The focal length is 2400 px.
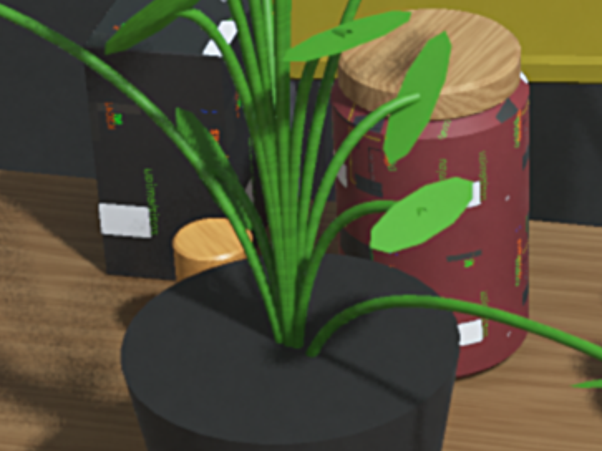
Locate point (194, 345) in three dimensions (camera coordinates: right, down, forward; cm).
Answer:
(-3.8, 4.3, 86.2)

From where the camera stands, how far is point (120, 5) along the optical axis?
1.083 meters

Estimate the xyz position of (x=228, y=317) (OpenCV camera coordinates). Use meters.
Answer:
(-0.026, 0.034, 0.877)

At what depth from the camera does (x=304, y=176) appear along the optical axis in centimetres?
82.6

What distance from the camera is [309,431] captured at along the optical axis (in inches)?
32.05

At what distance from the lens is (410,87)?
83.4cm

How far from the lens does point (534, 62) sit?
224.1cm

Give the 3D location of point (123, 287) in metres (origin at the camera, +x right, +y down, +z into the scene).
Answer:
(-0.081, 0.028, 1.103)

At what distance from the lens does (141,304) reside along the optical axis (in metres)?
1.090

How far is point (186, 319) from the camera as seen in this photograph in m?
0.877

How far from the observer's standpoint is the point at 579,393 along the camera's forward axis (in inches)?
39.86

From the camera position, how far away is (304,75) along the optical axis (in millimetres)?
792
